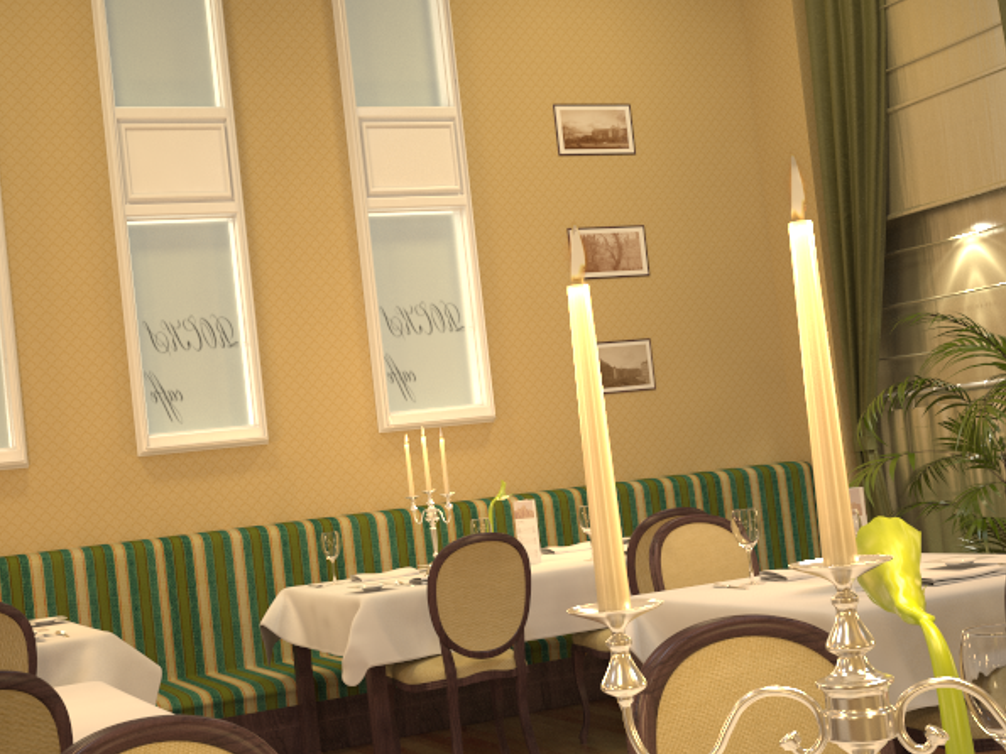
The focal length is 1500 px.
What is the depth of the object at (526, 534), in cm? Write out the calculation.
Edge pixels: (523, 499), (531, 570)
Physical size ~ 31.5 cm
Size in the image = sqrt((531 - 523)**2 + (570 - 499)**2) = 71 px
Depth = focal length * physical size / size in the image = 1500 * 31.5 / 71 = 665.5 cm
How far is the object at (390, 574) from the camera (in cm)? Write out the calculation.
Edge pixels: (347, 579), (423, 570)
Physical size ~ 33.5 cm
Size in the image = sqrt((423 - 347)**2 + (579 - 570)**2) = 77 px
Depth = focal length * physical size / size in the image = 1500 * 33.5 / 77 = 652.6 cm
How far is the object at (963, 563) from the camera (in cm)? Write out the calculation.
Edge pixels: (922, 565), (1004, 563)
Physical size ~ 24.1 cm
Size in the image = sqrt((1004 - 922)**2 + (565 - 563)**2) = 82 px
Depth = focal length * physical size / size in the image = 1500 * 24.1 / 82 = 440.9 cm
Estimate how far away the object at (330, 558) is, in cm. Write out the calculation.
Edge pixels: (330, 528), (332, 581)
Physical size ~ 23.3 cm
Size in the image = sqrt((332 - 330)**2 + (581 - 528)**2) = 53 px
Depth = focal length * physical size / size in the image = 1500 * 23.3 / 53 = 659.4 cm
